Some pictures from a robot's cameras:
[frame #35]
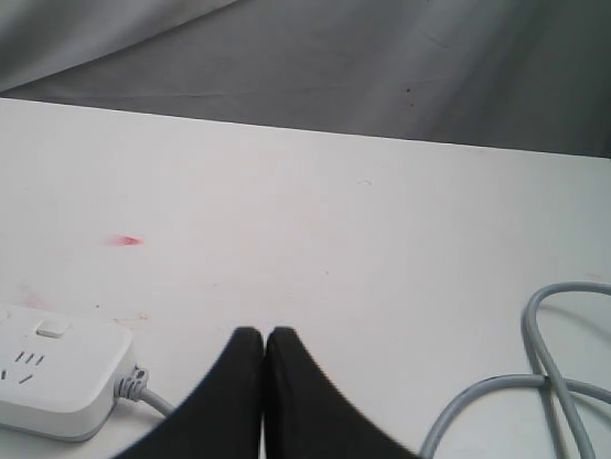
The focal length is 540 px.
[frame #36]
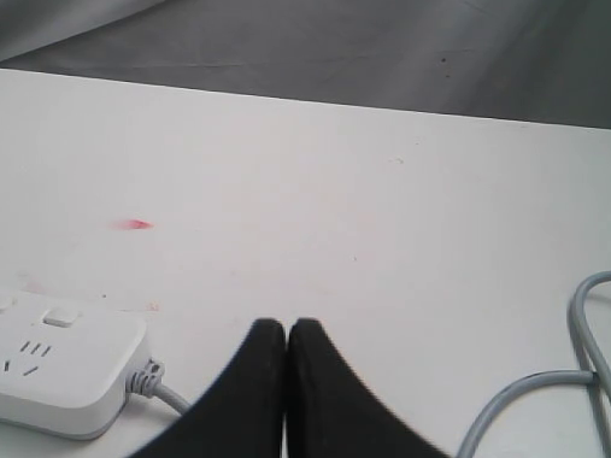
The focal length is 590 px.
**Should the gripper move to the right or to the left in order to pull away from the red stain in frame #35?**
right

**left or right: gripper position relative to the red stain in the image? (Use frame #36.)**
right

